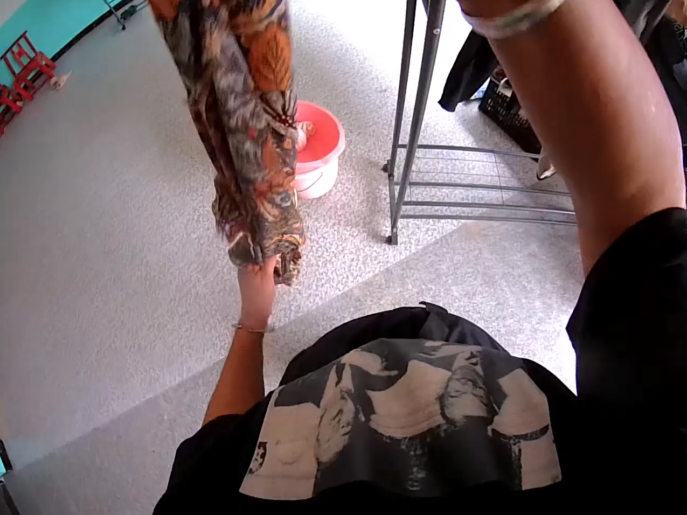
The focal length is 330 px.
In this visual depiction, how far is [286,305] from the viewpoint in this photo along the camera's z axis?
1.418 m

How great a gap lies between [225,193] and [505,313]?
134.8cm

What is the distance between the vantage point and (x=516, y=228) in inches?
58.06

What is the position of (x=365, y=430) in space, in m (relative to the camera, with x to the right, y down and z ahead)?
(0.015, 0.115, 0.199)

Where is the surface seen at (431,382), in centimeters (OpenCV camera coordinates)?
(6.3, 8.8, 21.8)

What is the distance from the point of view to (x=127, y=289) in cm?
146.8

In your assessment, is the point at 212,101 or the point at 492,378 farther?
the point at 492,378

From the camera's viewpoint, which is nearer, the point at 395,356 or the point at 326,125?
the point at 395,356

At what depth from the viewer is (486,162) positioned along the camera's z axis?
1.558m

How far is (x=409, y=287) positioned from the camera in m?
1.415

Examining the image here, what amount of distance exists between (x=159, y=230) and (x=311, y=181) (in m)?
0.914

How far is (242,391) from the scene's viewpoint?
405 mm

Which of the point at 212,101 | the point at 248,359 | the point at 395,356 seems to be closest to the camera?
the point at 212,101

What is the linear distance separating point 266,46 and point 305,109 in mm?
1317

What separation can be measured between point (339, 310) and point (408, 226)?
48.1 cm

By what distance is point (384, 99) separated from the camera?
169.7cm

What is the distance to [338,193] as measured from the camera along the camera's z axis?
5.006ft

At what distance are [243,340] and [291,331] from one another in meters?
0.978

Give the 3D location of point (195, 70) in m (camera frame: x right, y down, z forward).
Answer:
(-0.089, -0.119, 0.167)

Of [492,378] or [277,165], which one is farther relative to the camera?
[277,165]

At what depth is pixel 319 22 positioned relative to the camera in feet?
6.456

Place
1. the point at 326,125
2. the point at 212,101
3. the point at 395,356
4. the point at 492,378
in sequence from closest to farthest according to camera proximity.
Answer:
1. the point at 212,101
2. the point at 492,378
3. the point at 395,356
4. the point at 326,125

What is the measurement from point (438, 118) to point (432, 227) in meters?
0.637
